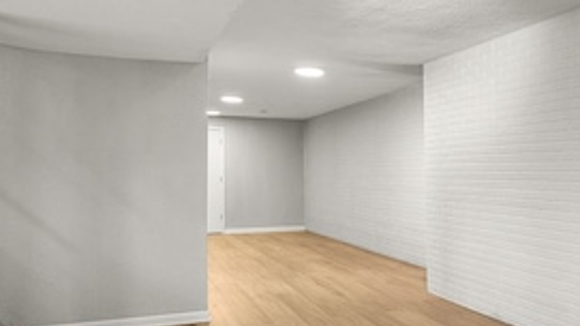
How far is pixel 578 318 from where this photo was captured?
11.6 feet

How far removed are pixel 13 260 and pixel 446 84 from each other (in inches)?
154

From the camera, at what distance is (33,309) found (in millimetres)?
4843

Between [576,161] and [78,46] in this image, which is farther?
[78,46]

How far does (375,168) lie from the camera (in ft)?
28.7

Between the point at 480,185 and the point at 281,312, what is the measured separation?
2.15 meters

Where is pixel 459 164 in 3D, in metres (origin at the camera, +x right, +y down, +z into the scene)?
(1.68, 0.01, 5.21)

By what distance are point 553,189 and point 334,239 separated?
6.72m

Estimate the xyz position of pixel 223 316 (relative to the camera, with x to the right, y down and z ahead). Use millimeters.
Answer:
(-520, 1351, 5124)

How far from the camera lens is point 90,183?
16.3 feet

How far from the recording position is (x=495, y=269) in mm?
4548

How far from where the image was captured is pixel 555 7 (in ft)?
11.8

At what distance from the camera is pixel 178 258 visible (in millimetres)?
5017

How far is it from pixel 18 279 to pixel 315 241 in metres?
5.92

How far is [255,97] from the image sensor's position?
29.4 ft

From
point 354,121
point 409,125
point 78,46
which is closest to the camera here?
point 78,46

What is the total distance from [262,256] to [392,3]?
552 cm

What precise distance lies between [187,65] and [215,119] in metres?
6.88

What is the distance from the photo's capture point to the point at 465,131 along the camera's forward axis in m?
5.06

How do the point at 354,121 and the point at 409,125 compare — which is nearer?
the point at 409,125

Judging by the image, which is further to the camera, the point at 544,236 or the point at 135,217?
the point at 135,217

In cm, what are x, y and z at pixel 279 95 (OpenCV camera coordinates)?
(-7, -102, 866)

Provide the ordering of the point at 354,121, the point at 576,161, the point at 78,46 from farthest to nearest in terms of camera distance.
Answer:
the point at 354,121
the point at 78,46
the point at 576,161
